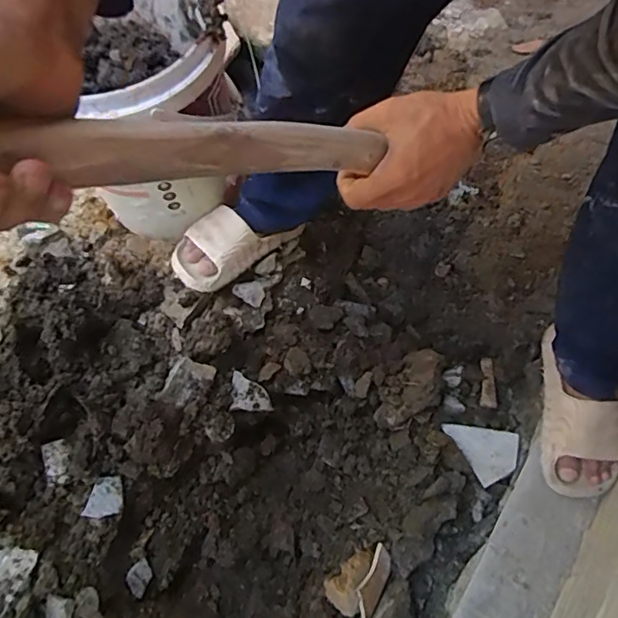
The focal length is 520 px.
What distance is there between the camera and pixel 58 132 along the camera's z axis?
278 mm

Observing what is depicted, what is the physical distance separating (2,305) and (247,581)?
0.656 m

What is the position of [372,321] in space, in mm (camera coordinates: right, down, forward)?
(126, 25, 1034)

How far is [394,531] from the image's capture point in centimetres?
82.5

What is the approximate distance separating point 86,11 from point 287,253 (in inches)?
28.98

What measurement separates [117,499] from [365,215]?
79.2 centimetres

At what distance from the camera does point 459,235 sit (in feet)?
3.870

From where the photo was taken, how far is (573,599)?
0.712m

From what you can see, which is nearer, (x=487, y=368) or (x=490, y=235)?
(x=487, y=368)

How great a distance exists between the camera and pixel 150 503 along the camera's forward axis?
86.4cm

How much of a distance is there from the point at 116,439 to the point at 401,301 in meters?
0.647

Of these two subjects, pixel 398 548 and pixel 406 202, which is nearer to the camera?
pixel 406 202

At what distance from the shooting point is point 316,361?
952mm

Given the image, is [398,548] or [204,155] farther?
[398,548]

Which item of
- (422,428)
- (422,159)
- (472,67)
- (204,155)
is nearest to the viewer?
(204,155)

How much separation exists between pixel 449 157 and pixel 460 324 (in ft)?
2.262

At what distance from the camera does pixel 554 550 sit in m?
0.782

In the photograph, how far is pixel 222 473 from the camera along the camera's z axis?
91.7cm

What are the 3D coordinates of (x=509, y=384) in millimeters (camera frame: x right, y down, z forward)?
(360, 135, 938)

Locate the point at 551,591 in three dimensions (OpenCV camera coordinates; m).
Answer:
(0.353, 0.412, 0.761)

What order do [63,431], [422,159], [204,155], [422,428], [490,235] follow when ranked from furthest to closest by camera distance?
[490,235], [422,428], [63,431], [422,159], [204,155]

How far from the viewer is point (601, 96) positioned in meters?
0.356

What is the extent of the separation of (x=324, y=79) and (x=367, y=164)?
268mm
